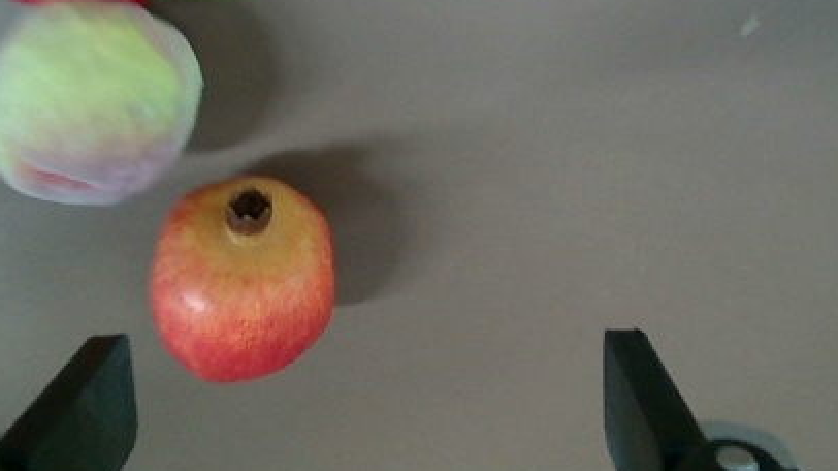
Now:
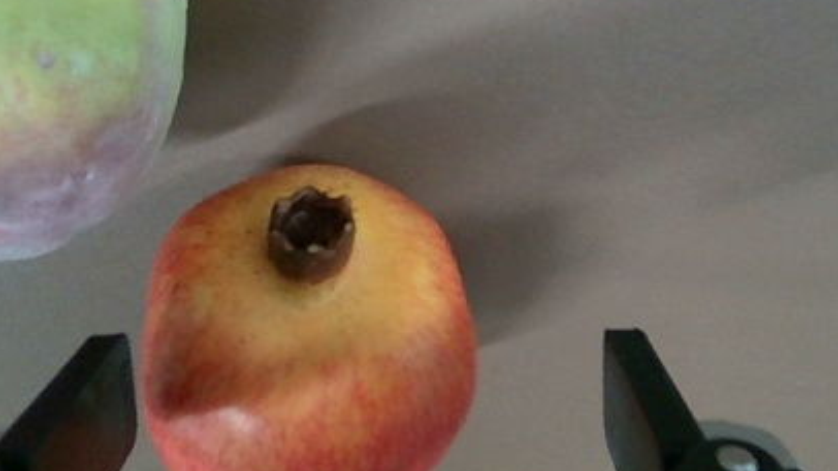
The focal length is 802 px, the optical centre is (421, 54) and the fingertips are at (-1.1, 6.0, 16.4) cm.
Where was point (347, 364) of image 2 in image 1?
[257, 279]
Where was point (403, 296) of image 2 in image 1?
[292, 250]
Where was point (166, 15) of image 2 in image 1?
[191, 92]
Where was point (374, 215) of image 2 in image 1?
[284, 207]
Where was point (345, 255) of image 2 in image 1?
[264, 224]
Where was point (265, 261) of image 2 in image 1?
[223, 222]
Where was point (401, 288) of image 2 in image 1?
[292, 246]
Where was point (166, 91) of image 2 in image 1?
[185, 129]
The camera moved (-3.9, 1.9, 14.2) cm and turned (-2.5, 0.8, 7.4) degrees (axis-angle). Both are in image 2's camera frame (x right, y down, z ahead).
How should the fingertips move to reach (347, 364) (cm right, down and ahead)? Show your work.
Same point in image 1: (257, 279)
Lens distortion: small
Corrected for the turn = (257, 279) rotated by (2.5, -0.8, -7.4) degrees = (275, 262)
Shift in y = 262 - 364 = -102 px
Pixels from centre = 262 - 54 = 208 px
Depth = (focal length * move down - pixels from centre * move ahead) / shift = (802 * 1.9 - 208 * 14.2) / (-102) = (1523.8 - 2953.6) / (-102) = -1429.8 / (-102) = 14.0 cm
Right of the camera = (x - centre x) * depth / focal length = (347 - 421) * 14.0 / 802 = -1.3 cm
Down from the camera = (y - centre y) * depth / focal length = (364 - 54) * 14.0 / 802 = 5.4 cm
From the fingertips = (right, down, depth) - fingertips = (-1.3, 5.4, 14.0) - (-1.1, 6.0, 16.4) = (-0.2, -0.6, -2.4) cm
Between the fingers? yes
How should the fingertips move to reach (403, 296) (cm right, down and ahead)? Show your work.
Same point in image 1: (292, 250)
Lens distortion: small
Corrected for the turn = (292, 250) rotated by (2.5, -0.8, -7.4) degrees = (306, 229)
Shift in x = 306 - 403 = -97 px
Pixels from centre = 306 - 421 = -115 px
Depth = (focal length * move right - pixels from centre * move ahead) / shift = (802 * (-3.9) - (-115) * 14.2) / (-97) = (-3127.8 - (-1633)) / (-97) = -1494.8 / (-97) = 15.4 cm
Right of the camera = (x - centre x) * depth / focal length = (403 - 421) * 15.4 / 802 = -0.3 cm
Down from the camera = (y - centre y) * depth / focal length = (296 - 54) * 15.4 / 802 = 4.6 cm
From the fingertips = (right, down, depth) - fingertips = (-0.3, 4.6, 15.4) - (-1.1, 6.0, 16.4) = (0.8, -1.4, -1.0) cm
Between the fingers? maybe
